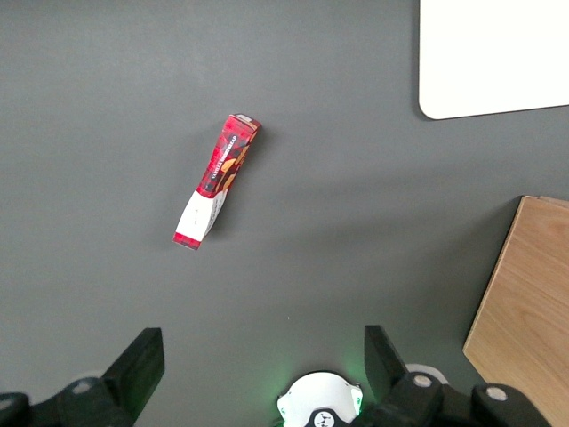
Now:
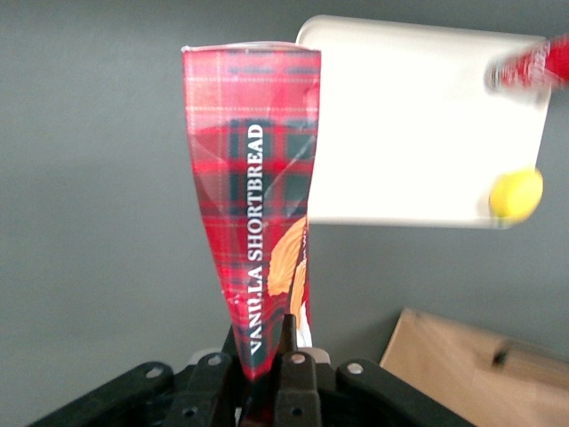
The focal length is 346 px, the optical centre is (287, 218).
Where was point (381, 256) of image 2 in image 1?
[502, 146]
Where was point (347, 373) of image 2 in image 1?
on the gripper
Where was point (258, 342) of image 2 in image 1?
moved
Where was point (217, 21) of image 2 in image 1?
out of view
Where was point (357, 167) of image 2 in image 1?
[478, 65]
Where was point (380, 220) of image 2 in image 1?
[500, 112]
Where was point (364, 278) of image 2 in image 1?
[487, 168]
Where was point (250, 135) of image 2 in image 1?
out of view
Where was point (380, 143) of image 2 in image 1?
[499, 39]
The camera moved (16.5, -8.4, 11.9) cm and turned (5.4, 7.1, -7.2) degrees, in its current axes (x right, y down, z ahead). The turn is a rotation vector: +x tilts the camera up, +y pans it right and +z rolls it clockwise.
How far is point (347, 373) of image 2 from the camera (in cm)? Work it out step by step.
In image 1: it moves with the camera, so can't triangulate
Depth by eye ≈ 10.7 cm
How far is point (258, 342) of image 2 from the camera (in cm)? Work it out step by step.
In image 1: it moved, so can't triangulate
Depth by eye ≈ 10.6 cm
